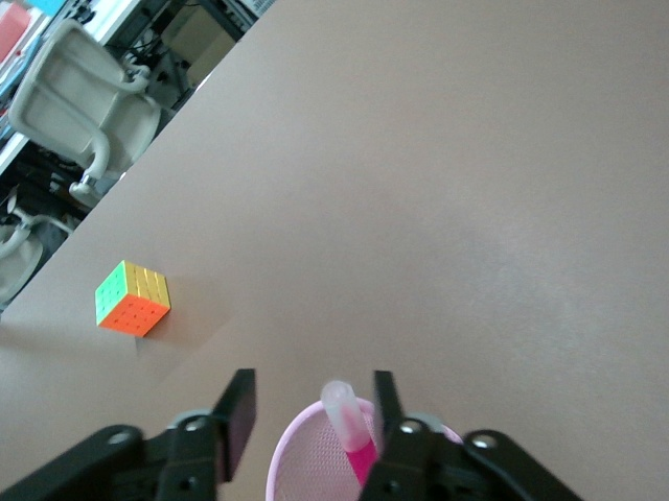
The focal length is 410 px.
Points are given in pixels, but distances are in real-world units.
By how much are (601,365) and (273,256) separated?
0.300m

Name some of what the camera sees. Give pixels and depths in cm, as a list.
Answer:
- pale pink cup (284, 466): 21.9 cm
- pink marker (351, 438): 18.8 cm

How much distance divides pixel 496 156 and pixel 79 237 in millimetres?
759

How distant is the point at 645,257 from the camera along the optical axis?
237 mm

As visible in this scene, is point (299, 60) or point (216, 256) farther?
point (299, 60)

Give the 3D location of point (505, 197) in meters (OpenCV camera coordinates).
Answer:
(0.126, -0.043, 0.302)

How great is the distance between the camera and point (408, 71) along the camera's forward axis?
1.368 feet

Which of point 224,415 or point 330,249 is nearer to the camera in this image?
point 224,415

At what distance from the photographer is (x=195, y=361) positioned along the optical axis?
433 millimetres

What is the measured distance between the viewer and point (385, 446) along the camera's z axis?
4.26 inches

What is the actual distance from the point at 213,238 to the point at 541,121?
0.375 m

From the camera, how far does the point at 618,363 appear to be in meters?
0.225

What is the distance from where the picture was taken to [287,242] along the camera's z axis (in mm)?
422

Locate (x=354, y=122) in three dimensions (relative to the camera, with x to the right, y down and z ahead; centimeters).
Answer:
(1.9, -14.2, 43.4)

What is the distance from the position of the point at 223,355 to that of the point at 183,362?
0.064 meters

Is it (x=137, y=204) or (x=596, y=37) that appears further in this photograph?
(x=137, y=204)

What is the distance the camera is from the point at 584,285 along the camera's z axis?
0.818 ft

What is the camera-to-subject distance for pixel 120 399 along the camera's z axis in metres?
0.486
